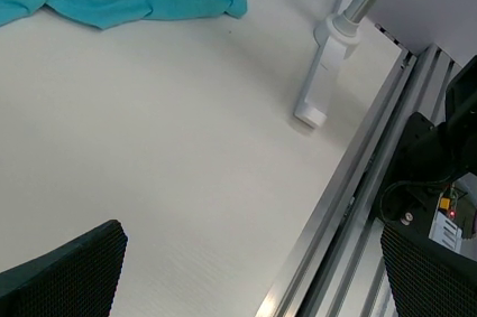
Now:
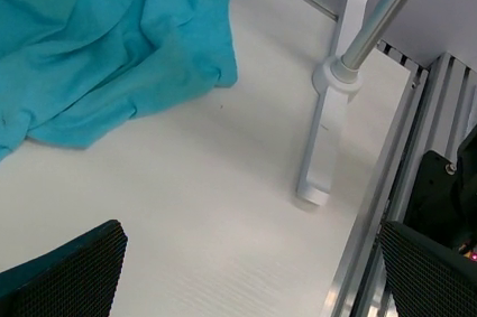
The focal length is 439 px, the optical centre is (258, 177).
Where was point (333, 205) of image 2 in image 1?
[326, 134]
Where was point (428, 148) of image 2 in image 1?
[414, 111]
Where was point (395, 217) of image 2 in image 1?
[382, 159]
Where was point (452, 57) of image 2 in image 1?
[439, 49]
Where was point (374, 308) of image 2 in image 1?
[358, 229]
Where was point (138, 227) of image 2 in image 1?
[142, 106]
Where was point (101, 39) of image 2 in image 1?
out of view
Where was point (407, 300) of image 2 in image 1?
on the gripper
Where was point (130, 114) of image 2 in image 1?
[146, 13]
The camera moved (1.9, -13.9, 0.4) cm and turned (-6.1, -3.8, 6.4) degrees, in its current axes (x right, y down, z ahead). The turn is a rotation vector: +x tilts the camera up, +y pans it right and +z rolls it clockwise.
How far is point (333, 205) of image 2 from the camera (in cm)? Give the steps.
Same point in image 1: (326, 134)
Lens distortion: small
Without the rotation = (326, 134) rotated by (6.1, 3.8, -6.4) degrees = (350, 76)
Parallax in y = 76 − 205 = -129 px
Pixels from centre = 76 − 177 = -101 px
Depth = (focal length × move down − pixels from centre × move ahead) / parallax = (439 × (-13.9) − (-101) × 0.4) / (-129) = (-6102.1 − (-40.4)) / (-129) = -6061.7 / (-129) = 47.0 cm
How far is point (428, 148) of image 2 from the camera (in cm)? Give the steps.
Same point in image 1: (414, 111)
Lens distortion: small
Without the rotation = (414, 111) rotated by (6.1, 3.8, -6.4) degrees = (440, 40)
Parallax in y = 40 − 148 = -108 px
Pixels from centre = 40 − 177 = -137 px
Depth = (focal length × move down − pixels from centre × move ahead) / parallax = (439 × (-13.9) − (-137) × 0.4) / (-108) = (-6102.1 − (-54.8)) / (-108) = -6047.3 / (-108) = 56.0 cm
